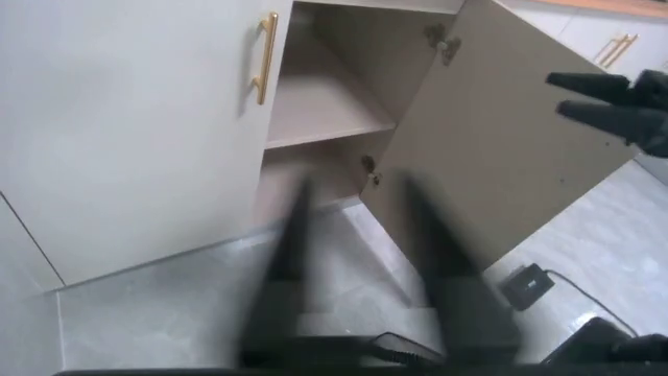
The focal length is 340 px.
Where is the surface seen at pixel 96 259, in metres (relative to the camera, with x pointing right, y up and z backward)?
(-0.471, -0.133, -0.671)

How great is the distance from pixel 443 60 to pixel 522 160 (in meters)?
0.253

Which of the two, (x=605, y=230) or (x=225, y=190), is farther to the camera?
(x=605, y=230)

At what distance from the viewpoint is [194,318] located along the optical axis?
82.4 centimetres

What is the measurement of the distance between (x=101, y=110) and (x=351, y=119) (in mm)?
482

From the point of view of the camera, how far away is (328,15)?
925 millimetres

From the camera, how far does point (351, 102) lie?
80.8 centimetres

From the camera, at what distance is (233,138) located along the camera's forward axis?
0.595 meters

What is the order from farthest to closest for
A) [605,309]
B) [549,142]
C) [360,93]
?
[605,309] → [360,93] → [549,142]

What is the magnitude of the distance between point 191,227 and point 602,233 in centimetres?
188.5

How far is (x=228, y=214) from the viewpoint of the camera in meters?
0.767

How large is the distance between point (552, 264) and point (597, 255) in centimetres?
35.7

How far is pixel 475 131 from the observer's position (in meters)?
0.680

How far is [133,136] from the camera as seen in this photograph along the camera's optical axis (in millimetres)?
497

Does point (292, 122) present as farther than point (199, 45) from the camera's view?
Yes

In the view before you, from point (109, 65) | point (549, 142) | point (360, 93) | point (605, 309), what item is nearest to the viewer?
point (109, 65)

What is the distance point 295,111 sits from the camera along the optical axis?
0.709 m

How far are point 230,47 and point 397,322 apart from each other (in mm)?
888

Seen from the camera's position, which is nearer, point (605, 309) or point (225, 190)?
point (225, 190)

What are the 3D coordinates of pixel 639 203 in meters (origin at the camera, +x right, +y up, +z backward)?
(1.813, -0.061, -1.979)

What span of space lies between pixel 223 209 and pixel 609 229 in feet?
6.262

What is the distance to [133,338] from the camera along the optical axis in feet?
2.472

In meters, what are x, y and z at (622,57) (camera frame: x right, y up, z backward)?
(0.923, 0.429, -1.066)
